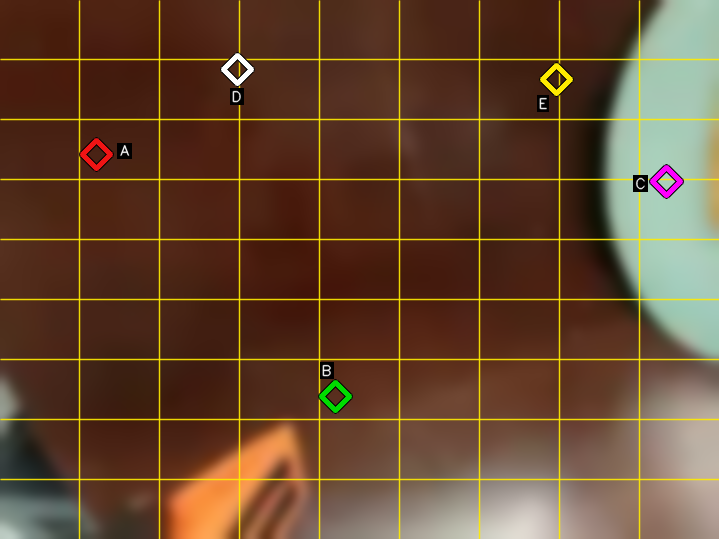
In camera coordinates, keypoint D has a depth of 30.2 centimeters.
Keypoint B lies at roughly 32.8 centimeters from the camera.
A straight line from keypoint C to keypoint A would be 29.1 centimeters long.
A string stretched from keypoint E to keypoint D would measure 15.9 centimeters.
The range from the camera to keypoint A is 30.2 centimeters.
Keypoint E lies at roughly 31.4 centimeters from the camera.
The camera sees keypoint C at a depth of 32.3 centimeters.
